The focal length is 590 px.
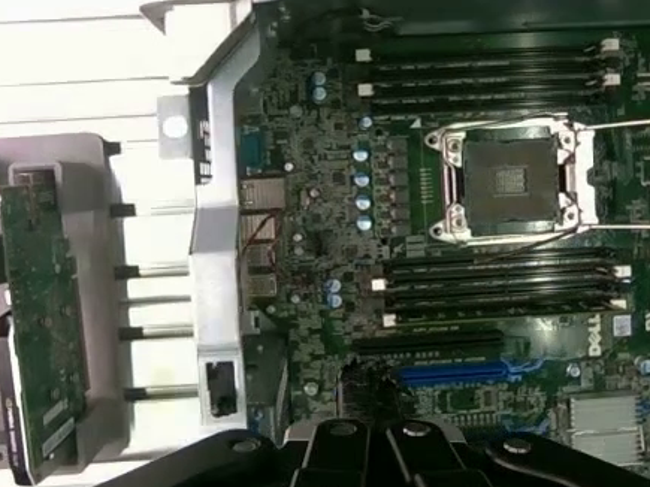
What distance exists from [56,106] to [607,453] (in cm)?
41.0

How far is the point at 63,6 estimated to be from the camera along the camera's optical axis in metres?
0.37

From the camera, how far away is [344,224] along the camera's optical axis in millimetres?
359

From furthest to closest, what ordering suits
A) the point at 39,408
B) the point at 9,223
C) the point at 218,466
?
1. the point at 39,408
2. the point at 9,223
3. the point at 218,466

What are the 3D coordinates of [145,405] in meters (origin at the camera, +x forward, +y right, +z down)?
(0.391, -0.116, 0.105)

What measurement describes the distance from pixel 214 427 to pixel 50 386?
0.510 feet

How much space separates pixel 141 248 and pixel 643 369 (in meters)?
0.32

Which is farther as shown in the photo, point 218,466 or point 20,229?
point 20,229

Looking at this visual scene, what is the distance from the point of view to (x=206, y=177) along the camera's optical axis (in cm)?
22.4

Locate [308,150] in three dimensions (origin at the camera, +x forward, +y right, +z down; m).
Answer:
(0.355, -0.010, -0.057)

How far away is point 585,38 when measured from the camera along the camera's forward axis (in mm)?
344

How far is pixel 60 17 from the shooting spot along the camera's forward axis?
1.202ft

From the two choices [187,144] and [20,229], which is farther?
[20,229]

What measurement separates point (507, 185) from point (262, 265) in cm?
15.6

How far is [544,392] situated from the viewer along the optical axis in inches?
14.57

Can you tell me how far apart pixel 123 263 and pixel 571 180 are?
0.28 metres

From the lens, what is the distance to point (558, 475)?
0.310 feet

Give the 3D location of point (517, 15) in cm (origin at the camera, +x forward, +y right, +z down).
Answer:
(31.9, 10.8, -12.8)

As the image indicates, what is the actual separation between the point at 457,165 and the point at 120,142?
0.699 ft

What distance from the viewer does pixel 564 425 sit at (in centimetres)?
37.1

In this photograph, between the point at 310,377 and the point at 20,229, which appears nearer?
the point at 20,229

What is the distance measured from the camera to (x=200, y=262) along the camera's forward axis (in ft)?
0.69

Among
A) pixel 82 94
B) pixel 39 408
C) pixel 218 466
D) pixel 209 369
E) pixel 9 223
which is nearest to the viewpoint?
pixel 218 466
